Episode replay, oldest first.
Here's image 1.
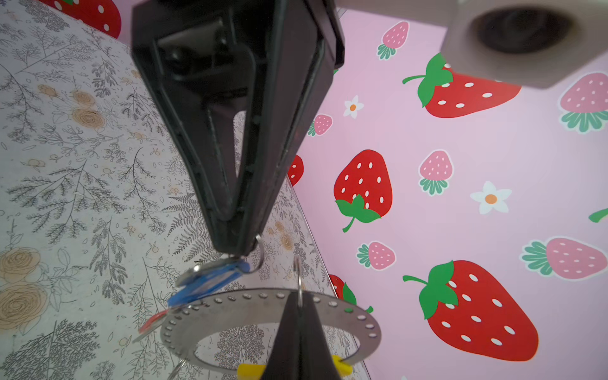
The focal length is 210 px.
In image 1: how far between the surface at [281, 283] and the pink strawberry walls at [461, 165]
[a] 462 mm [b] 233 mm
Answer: a
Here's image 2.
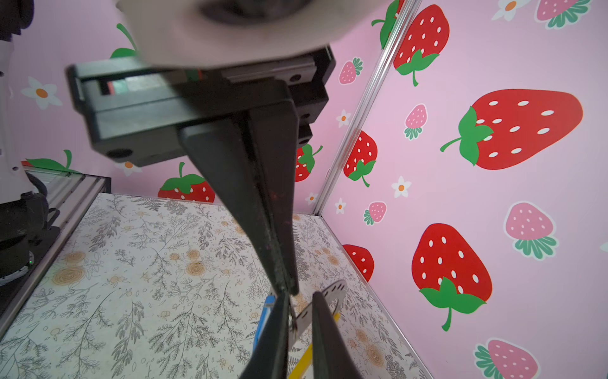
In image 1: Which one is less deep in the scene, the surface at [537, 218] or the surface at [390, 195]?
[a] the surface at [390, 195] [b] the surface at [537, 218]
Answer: b
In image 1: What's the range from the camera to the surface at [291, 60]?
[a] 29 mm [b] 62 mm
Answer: b
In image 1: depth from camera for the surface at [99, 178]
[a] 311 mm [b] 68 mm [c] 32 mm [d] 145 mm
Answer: a
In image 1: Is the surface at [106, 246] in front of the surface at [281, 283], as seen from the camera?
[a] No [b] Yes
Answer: b
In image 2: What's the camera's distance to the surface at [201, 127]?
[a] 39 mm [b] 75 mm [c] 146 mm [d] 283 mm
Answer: b
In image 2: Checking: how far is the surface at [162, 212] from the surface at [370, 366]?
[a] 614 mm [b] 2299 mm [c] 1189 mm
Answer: a
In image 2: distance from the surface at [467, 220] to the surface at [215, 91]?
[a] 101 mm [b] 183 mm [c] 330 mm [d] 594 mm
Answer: d
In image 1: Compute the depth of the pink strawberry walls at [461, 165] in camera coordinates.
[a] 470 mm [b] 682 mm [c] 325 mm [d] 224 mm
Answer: a
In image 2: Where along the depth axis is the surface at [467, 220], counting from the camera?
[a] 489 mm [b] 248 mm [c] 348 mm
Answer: a
